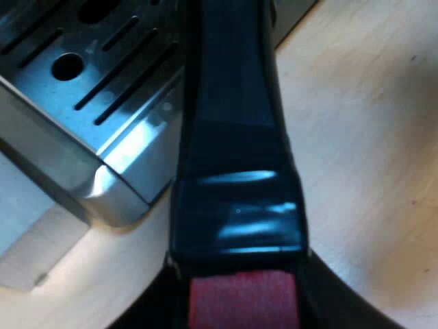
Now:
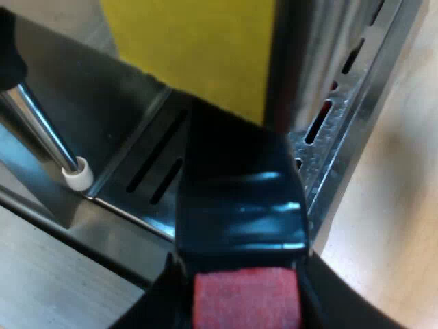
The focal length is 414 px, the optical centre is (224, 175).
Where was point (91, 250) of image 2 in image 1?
out of view
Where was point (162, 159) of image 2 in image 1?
[40, 28]
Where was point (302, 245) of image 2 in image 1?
on the gripper
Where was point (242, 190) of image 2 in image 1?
moved
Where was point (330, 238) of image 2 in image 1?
hidden
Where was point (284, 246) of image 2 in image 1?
moved
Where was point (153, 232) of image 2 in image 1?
[10, 92]
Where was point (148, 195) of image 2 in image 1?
[16, 59]
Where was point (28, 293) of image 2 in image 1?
out of view
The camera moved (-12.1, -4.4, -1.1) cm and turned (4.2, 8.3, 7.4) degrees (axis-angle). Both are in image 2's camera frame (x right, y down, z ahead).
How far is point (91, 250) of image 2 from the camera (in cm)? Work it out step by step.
Match in image 1: out of view, so can't triangulate
Estimated depth ≈ 23.3 cm
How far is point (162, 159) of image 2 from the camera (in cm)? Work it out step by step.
Match in image 1: (40, 28)
Lens distortion: small
With the camera's turn undone = (40, 28) rotated by (-4.2, -8.3, -7.4) degrees = (-49, 81)
Parallax in x = -49 − 162 = -211 px
Pixels from centre = -49 − 224 = -273 px
Depth = (focal length × move right − pixels from centre × move ahead) ÷ parallax = (414 × (-12.1) − (-273) × (-1.1)) ÷ (-211) = (-5009.4 − 300.3) ÷ (-211) = -5309.7 ÷ (-211) = 25.2 cm
